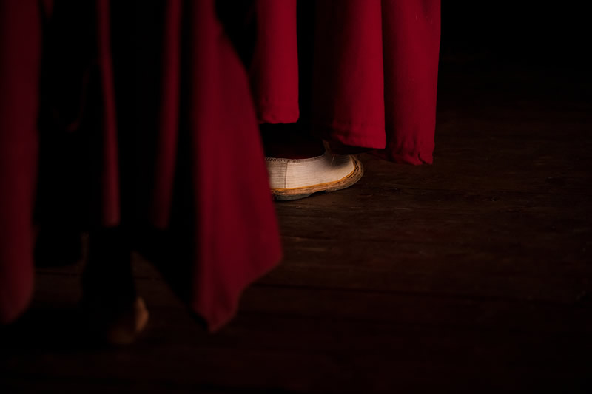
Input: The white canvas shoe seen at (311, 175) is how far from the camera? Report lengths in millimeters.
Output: 1870 mm
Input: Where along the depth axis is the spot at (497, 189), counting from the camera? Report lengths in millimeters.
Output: 1969 mm
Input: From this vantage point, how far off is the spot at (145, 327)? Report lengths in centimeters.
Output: 138.6 cm
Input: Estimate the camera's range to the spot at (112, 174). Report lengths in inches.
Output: 45.9 in
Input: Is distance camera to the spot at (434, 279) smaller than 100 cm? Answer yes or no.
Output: no
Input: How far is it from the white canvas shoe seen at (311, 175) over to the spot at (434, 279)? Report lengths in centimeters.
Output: 42.7 cm
